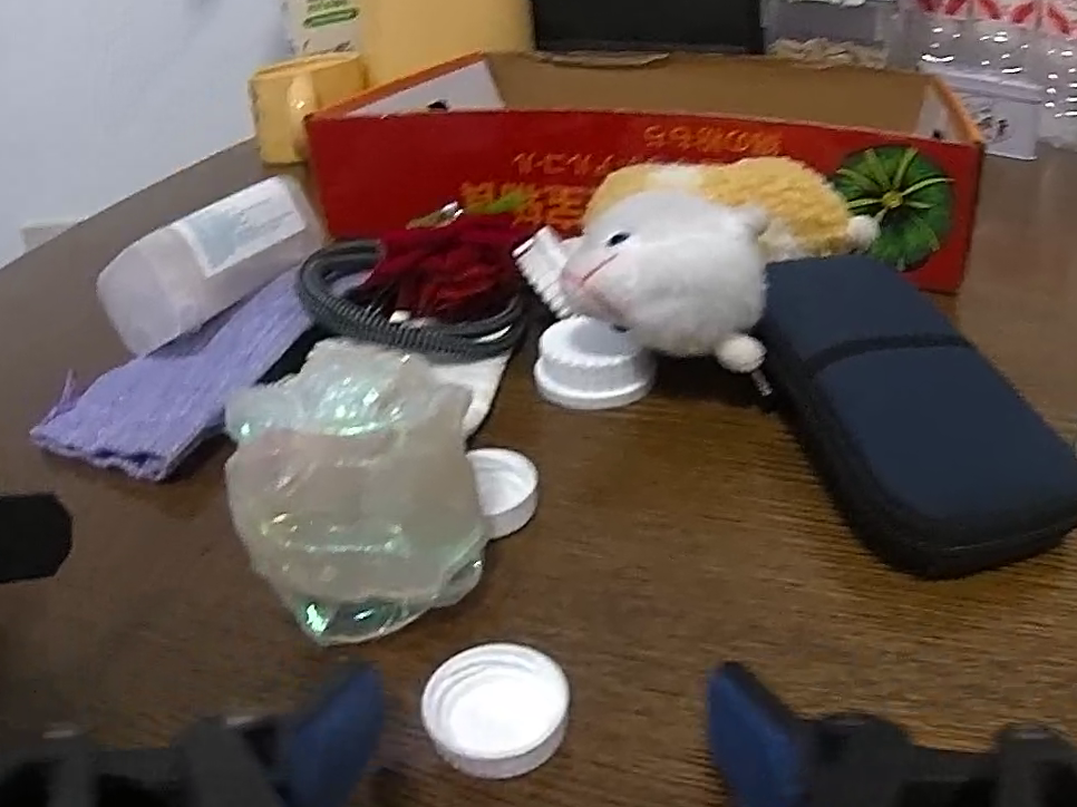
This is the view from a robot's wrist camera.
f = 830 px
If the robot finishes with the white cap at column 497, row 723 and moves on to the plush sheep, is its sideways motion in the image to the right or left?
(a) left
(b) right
(b)
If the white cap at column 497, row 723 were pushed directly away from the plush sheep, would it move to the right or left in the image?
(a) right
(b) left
(b)
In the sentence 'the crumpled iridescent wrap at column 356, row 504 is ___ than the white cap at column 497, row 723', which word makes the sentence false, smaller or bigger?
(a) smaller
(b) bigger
(a)
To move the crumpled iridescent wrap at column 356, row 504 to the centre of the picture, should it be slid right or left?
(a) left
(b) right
(b)
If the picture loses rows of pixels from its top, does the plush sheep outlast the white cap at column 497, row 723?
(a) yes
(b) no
(b)
